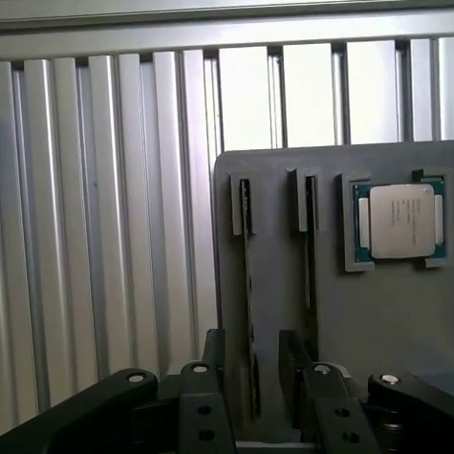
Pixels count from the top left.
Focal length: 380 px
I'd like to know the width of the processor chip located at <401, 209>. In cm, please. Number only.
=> 3.8
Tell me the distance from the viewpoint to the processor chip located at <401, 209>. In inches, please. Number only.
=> 8.4
